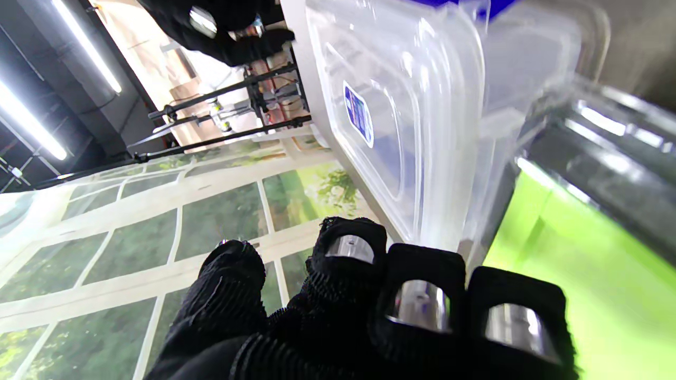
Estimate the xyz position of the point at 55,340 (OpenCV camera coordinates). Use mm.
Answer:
(-426, 214, 438)

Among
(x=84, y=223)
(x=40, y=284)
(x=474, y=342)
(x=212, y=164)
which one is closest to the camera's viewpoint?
(x=474, y=342)

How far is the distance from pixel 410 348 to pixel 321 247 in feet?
0.139

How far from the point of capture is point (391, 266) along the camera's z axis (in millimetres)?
96

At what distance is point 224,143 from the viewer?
3.323 ft

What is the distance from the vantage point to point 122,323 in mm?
449

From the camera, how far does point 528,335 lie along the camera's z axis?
0.245 feet

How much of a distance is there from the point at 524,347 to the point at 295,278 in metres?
0.430

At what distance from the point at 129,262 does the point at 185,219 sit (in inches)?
5.54

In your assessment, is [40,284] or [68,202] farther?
[68,202]

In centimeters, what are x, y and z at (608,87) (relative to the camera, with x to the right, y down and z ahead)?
(11.2, -4.6, 11.5)

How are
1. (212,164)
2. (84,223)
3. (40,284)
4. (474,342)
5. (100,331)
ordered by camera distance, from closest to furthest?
1. (474,342)
2. (100,331)
3. (40,284)
4. (84,223)
5. (212,164)

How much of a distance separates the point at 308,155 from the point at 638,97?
2.510ft

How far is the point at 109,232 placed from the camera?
0.666 meters

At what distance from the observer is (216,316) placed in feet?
0.299

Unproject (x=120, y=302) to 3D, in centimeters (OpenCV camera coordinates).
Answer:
(-35.6, 17.0, 48.6)

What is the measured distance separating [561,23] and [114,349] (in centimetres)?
58.1

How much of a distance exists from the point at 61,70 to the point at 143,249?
9.961ft

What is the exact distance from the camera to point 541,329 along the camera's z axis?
77 millimetres

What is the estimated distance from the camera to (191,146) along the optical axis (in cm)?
104.0

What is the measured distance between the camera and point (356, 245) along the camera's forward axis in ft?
0.326

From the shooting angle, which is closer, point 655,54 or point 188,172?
point 655,54

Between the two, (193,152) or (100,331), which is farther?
(193,152)
